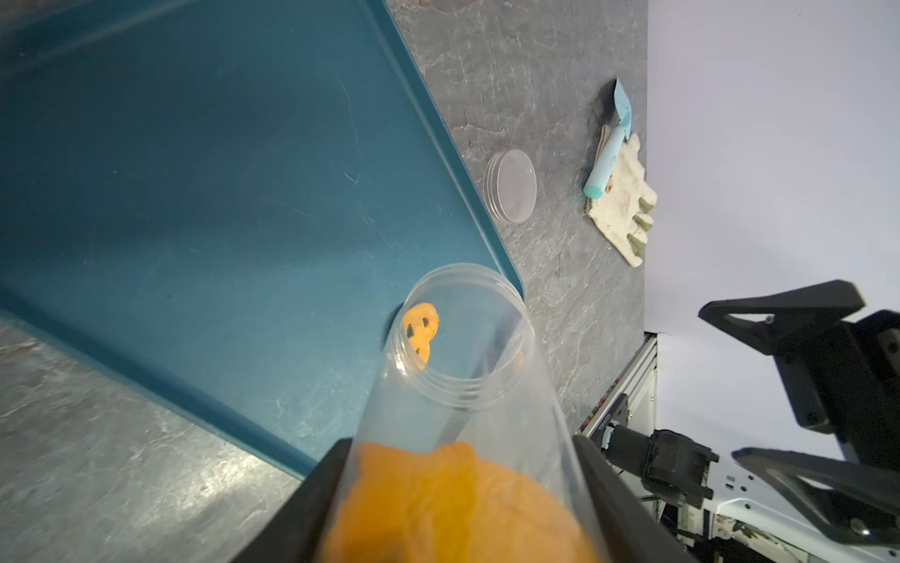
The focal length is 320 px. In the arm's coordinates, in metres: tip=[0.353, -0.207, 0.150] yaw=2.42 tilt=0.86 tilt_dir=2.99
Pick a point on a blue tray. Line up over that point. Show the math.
Blue tray: at (239, 192)
Where the gripper would land: (304, 362)
Gap right in the image ≈ -0.030 m
Gap up in the image ≈ 0.087 m
Image right, in the arm's axes = (cos(yaw), sin(yaw)) = (cos(2.42), sin(2.42)) = (-0.751, 0.661)
Image up, in the arm's axes = (-sin(yaw), cos(yaw)) = (-0.661, -0.751)
Move = gap right × image right + gap up × image up = -0.030 × (-0.751, 0.661) + 0.087 × (-0.661, -0.751) = (-0.035, -0.085) m
Target = tip + move = (0.353, -0.207) + (-0.035, -0.085) = (0.318, -0.292) m
Distance to move = √((-0.035)² + (-0.085)²) = 0.092 m
Already lined up (within 0.02 m)? 0.092 ≥ 0.02, so no
